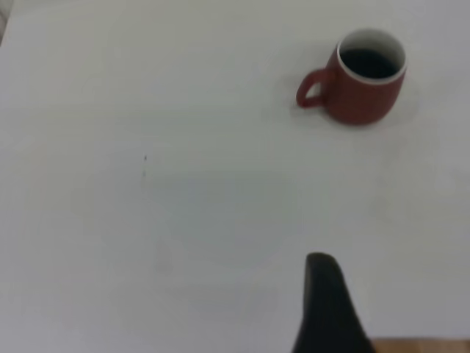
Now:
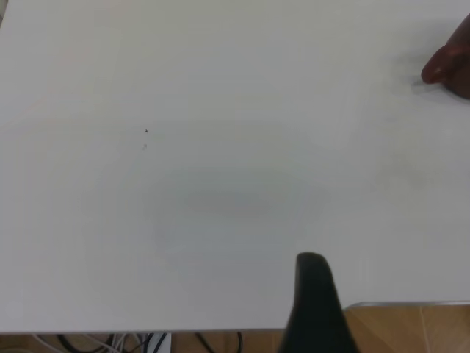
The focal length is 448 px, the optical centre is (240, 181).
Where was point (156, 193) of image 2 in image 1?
[155, 222]
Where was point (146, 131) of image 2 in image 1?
[144, 158]
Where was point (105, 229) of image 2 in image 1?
[103, 259]
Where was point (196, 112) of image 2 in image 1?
[194, 138]
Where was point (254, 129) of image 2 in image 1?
[252, 157]
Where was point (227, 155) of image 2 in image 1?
[225, 183]
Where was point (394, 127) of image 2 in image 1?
[392, 155]
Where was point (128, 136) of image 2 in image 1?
[126, 163]
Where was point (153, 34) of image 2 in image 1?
[151, 57]
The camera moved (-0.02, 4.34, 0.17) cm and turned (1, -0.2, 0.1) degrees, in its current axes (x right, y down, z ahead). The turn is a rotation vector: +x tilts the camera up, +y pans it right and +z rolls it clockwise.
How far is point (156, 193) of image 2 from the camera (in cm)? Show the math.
Match in image 1: (155, 222)
Lens distortion: small
Corrected for the turn = (155, 222) rotated by (-1, 0.2, -0.1) degrees = (157, 230)
Parallax in y = 230 - 193 = 37 px
Pixels from centre = 230 - 181 = 49 px
Depth = (focal length * move down - pixels from centre * move ahead) / parallax = (448 * 4.34 - 49 * 0.17) / 37 = (1944.32 - 8.33) / 37 = 1935.99 / 37 = 52.3 cm
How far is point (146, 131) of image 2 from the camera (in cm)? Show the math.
Match in image 1: (144, 158)
Lens distortion: small
Corrected for the turn = (144, 158) rotated by (-1, 0.2, -0.1) degrees = (146, 166)
Parallax in y = 166 - 131 = 35 px
Pixels from centre = 166 - 181 = -15 px
Depth = (focal length * move down - pixels from centre * move ahead) / parallax = (448 * 4.34 - (-15) * 0.17) / 35 = (1944.32 - (-2.55)) / 35 = 1946.87 / 35 = 55.6 cm
